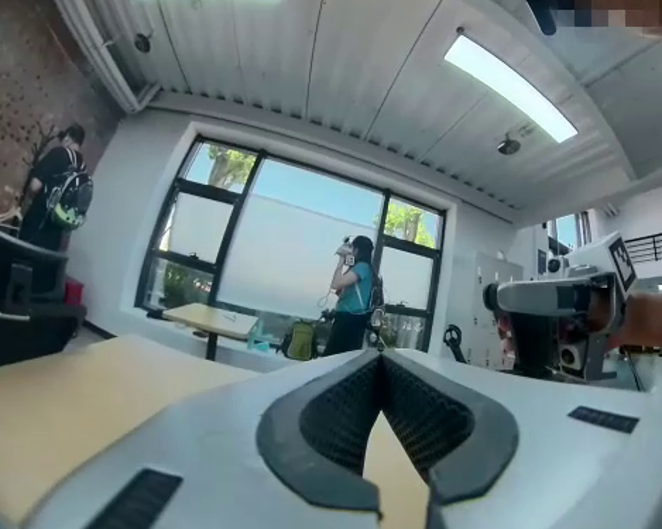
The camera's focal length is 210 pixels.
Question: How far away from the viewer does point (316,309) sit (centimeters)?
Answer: About 242cm.

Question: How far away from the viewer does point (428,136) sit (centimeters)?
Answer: About 186cm.

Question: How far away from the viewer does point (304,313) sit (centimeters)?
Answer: About 240cm.

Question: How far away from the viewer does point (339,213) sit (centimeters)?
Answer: About 257cm.

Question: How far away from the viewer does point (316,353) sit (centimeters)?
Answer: About 217cm.

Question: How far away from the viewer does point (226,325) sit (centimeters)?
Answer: About 147cm.

